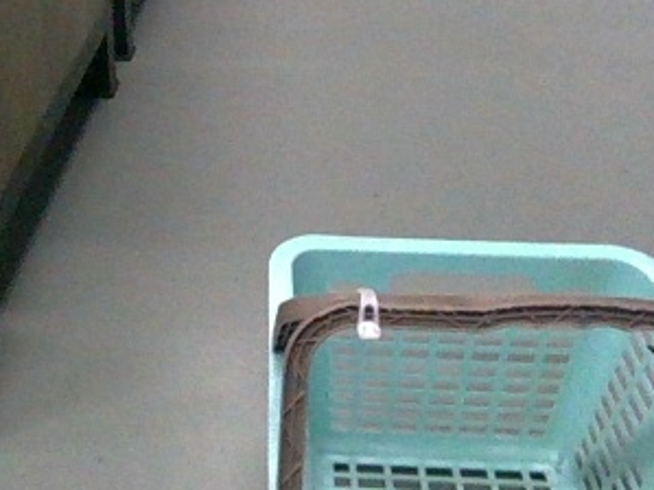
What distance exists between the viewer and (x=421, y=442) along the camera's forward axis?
733mm

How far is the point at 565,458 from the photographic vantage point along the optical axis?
2.390 ft

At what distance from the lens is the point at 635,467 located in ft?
2.098

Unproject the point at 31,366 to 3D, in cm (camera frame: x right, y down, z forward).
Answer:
(-27.8, 11.5, 80.5)

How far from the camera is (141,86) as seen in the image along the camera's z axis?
4.228 ft

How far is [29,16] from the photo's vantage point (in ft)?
2.792

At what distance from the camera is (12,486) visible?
2.302ft

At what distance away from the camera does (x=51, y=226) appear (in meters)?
0.981

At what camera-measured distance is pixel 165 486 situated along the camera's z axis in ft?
2.347

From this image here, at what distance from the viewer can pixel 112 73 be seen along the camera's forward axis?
4.104 feet

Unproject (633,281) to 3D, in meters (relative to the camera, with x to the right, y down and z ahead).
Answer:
(0.225, 0.025, 0.692)
